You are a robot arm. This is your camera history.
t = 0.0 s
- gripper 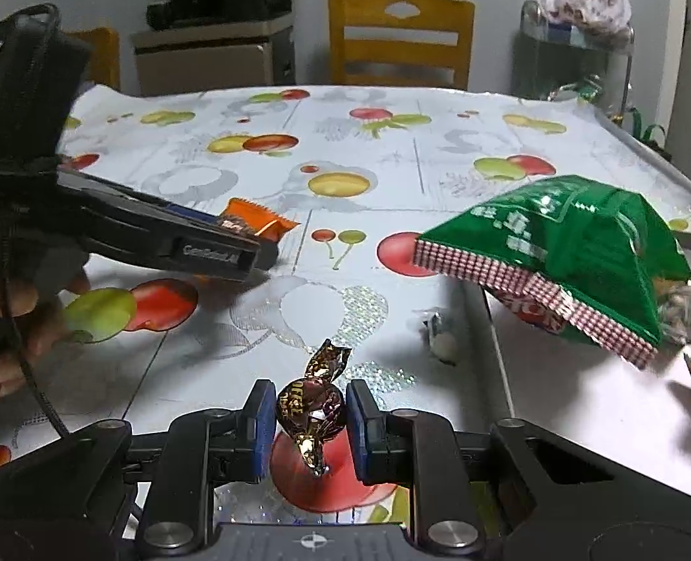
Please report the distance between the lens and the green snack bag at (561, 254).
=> 18.1 cm
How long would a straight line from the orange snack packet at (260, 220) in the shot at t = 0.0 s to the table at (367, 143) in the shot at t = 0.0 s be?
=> 25.9 cm
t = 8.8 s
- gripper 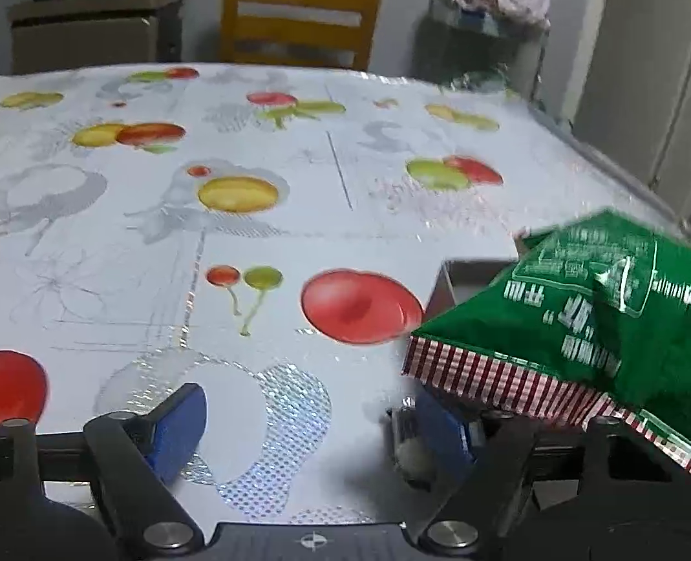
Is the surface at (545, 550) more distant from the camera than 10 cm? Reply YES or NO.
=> NO
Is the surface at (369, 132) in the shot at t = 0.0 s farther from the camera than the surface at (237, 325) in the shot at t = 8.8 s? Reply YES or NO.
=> YES
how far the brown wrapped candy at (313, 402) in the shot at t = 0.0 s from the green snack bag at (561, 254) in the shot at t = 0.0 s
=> 11.6 cm
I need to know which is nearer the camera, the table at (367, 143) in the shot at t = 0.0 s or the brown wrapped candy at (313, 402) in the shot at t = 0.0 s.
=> The brown wrapped candy
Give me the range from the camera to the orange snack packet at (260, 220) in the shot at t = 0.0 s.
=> 28.6 cm
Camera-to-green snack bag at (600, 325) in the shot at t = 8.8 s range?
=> 11.3 cm
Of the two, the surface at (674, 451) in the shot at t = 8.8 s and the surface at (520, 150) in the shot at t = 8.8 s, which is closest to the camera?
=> The surface at (674, 451) in the shot at t = 8.8 s
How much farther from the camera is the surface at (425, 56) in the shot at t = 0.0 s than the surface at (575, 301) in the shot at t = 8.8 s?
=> 117.1 cm
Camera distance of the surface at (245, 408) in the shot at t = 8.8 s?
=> 17.6 cm
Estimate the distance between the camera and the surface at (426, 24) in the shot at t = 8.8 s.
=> 132.4 cm
